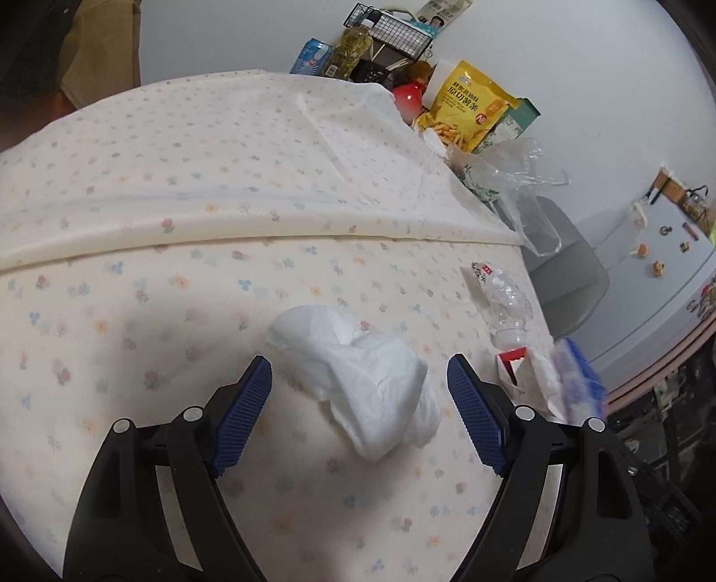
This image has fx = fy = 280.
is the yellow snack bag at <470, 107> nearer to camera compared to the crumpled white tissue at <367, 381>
No.
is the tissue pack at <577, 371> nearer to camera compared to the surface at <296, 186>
Yes.
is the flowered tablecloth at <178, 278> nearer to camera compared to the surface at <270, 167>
Yes.
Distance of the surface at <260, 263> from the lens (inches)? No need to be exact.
6
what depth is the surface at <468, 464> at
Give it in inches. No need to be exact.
6
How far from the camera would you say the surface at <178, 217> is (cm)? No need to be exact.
12
